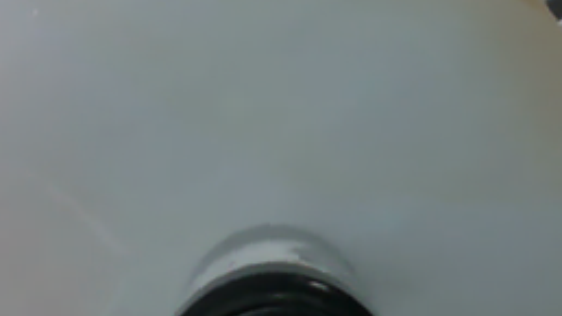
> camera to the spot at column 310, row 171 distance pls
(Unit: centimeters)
About 36.0 centimeters from the camera.
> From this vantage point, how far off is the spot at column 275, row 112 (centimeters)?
About 35.9 centimeters from the camera.
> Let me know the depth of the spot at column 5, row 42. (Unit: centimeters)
Somewhere near 35.7 centimeters.
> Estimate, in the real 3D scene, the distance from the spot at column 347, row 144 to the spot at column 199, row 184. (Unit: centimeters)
Somewhere around 5.6 centimeters.
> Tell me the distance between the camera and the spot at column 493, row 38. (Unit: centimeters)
Around 36.0 centimeters.
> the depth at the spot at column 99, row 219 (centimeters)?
Its depth is about 35.9 centimeters.
